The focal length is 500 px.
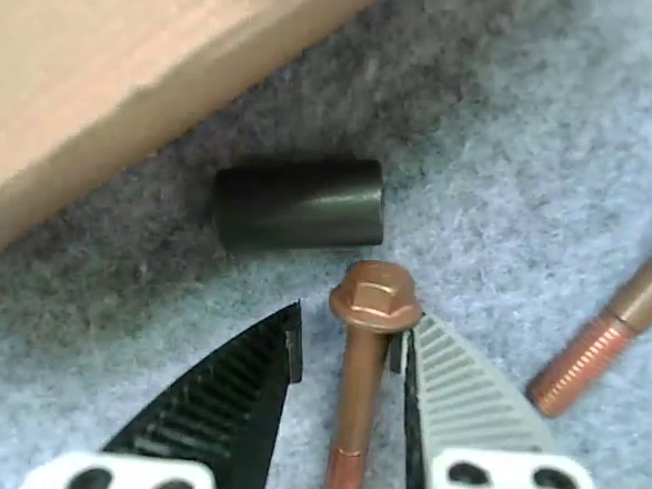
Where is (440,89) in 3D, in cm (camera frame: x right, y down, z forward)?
(2.4, -3.2, 10.4)

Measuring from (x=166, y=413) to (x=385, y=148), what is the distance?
68 millimetres

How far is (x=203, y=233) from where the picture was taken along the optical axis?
0.387 feet

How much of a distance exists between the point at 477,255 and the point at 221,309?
0.063 m

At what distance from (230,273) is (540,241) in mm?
73

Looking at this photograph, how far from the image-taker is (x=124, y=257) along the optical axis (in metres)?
0.120

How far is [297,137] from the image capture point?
0.357 feet

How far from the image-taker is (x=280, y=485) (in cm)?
14.4

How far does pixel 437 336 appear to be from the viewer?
4.15 inches

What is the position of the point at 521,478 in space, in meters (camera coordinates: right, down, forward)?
(0.026, 0.032, 0.069)

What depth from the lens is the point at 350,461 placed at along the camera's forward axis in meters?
0.123

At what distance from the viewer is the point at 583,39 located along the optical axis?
9.9 centimetres

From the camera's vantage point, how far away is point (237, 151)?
0.111 metres

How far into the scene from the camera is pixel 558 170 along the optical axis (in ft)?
0.359

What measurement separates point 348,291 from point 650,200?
69mm

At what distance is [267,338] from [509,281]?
0.190 feet

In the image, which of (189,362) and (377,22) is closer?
(377,22)

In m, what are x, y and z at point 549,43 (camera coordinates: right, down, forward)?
(0.044, -0.040, 0.100)

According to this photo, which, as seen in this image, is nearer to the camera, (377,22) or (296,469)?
(377,22)

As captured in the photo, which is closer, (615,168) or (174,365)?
(615,168)

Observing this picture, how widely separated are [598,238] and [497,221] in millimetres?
23
